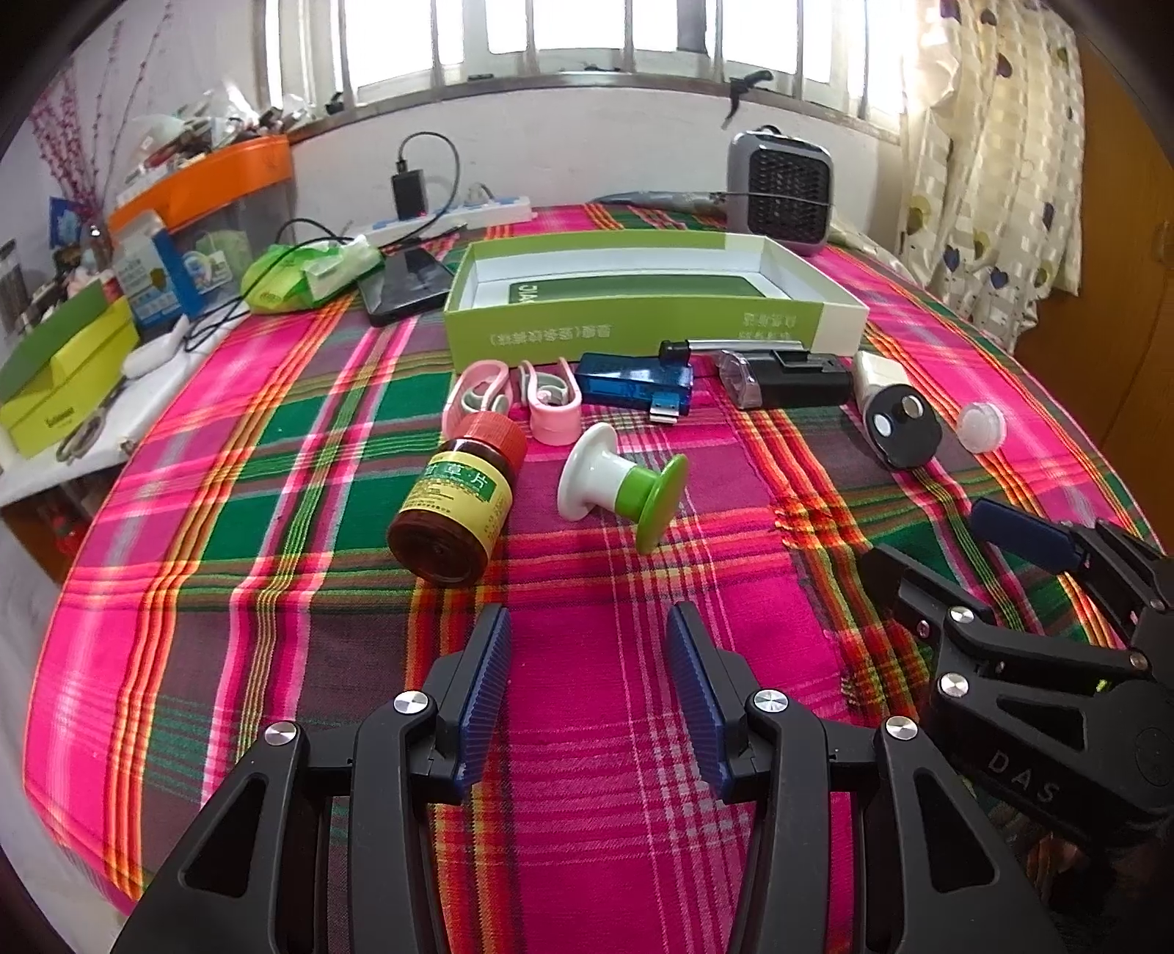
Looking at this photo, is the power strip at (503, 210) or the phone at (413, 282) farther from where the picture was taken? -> the power strip
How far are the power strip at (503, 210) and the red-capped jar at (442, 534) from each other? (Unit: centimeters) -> around 50.7 centimeters
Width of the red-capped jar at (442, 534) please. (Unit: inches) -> around 1.1 inches
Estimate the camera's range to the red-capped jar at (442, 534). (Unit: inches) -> around 4.7 inches
